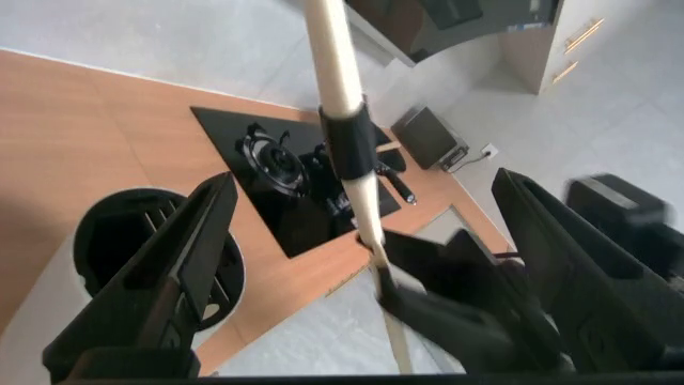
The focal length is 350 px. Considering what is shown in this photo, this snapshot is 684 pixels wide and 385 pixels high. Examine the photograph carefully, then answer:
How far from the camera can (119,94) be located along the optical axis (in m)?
0.625

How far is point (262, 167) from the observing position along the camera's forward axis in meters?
0.797

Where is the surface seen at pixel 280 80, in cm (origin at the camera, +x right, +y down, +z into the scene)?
(-17.3, -35.2, 102.9)

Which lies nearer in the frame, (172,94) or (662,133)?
(172,94)

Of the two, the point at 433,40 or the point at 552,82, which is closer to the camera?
the point at 433,40

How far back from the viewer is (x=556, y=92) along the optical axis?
2.054 meters

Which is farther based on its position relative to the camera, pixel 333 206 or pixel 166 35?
pixel 333 206

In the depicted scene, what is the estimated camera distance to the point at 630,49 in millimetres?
1767

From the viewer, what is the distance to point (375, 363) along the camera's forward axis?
2.035 m

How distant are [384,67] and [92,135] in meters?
1.028

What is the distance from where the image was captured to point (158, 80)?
746mm

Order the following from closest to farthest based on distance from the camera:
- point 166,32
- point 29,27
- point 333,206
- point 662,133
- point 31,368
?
point 31,368, point 29,27, point 166,32, point 333,206, point 662,133

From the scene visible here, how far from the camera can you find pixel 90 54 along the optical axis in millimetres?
613

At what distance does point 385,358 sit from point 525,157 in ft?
5.070

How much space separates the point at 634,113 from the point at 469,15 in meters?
1.467

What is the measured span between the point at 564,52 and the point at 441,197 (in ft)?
2.906

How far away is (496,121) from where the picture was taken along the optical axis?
7.291ft

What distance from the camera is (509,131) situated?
2205 millimetres

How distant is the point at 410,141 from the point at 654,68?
1.262m

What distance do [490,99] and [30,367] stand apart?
2.363m

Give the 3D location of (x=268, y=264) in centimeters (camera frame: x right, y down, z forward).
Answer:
(-12.9, 12.2, 63.9)

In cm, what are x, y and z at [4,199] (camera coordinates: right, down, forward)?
(-37.5, 0.1, 38.5)

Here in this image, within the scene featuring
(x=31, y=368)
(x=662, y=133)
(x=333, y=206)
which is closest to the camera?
(x=31, y=368)
